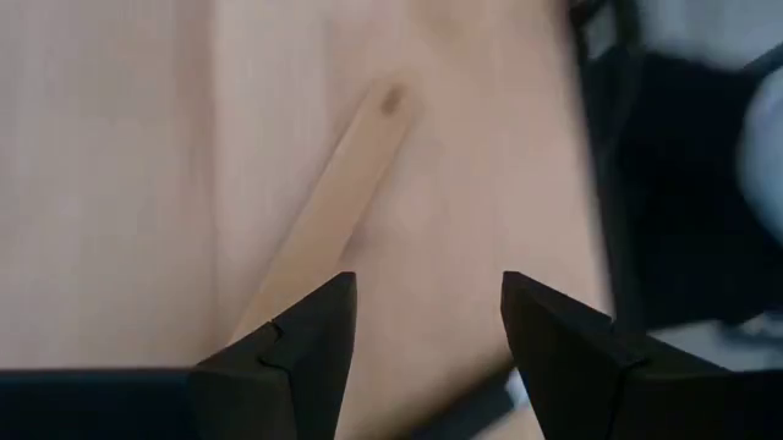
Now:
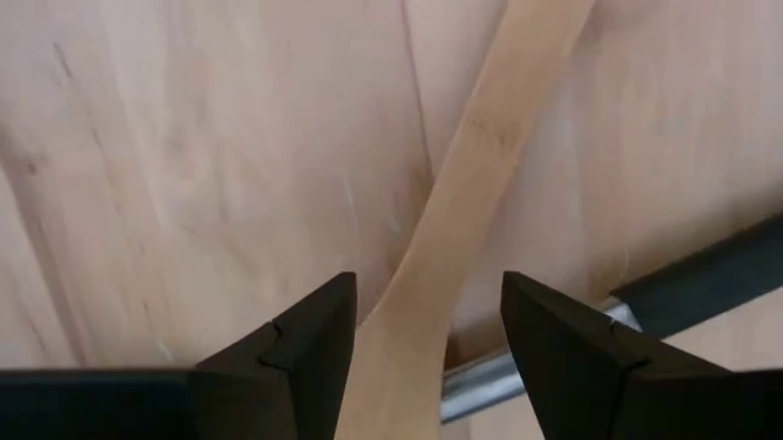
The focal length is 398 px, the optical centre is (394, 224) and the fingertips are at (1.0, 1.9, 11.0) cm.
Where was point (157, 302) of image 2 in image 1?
out of view
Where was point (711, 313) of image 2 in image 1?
out of view
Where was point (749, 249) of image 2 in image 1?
[452, 418]
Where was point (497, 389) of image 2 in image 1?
out of view
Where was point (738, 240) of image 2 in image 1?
[449, 409]
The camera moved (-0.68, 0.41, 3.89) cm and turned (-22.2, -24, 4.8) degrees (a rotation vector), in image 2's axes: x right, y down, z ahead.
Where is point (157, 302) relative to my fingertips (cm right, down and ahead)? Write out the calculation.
Match in image 1: out of view, so can't triangulate
Depth by eye ≈ 13.4 cm
Right of the camera = (x − centre x) × depth ÷ focal length = (157 − 394) × 13.4 ÷ 398 = -8.0 cm
Down from the camera = (y − centre y) × depth ÷ focal length = (302 − 224) × 13.4 ÷ 398 = 2.6 cm
From the fingertips = (right, down, depth) − fingertips = (-8.0, 2.6, 13.4) − (1.0, 1.9, 11.0) = (-9.0, 0.7, 2.4) cm
Between the fingers? no
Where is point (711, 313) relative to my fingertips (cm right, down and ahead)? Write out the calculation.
Match in image 1: out of view, so can't triangulate
Depth by eye ≈ 11.9 cm
Right of the camera = (x − centre x) × depth ÷ focal length = (711 − 394) × 11.9 ÷ 398 = 9.5 cm
Down from the camera = (y − centre y) × depth ÷ focal length = (313 − 224) × 11.9 ÷ 398 = 2.7 cm
From the fingertips = (right, down, depth) − fingertips = (9.5, 2.7, 11.9) − (1.0, 1.9, 11.0) = (8.5, 0.8, 0.9) cm
Between the fingers? no
